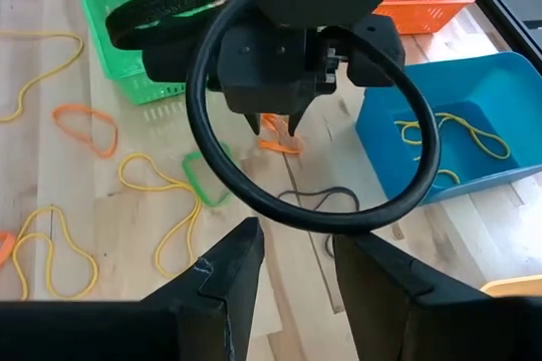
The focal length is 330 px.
Measured against the green basket near (149, 89) and the blue basket near (490, 89), the gripper tips sit closer to the green basket.
Judging by the wrist camera, the tool tip reaches alignment with the orange basket near (421, 16) by moving up.
The TCP must translate sideways to align with the orange basket near (421, 16), by 17.2 centimeters to the right.
The gripper's remaining advance to be level with the orange basket near (421, 16) is 34.5 centimeters.
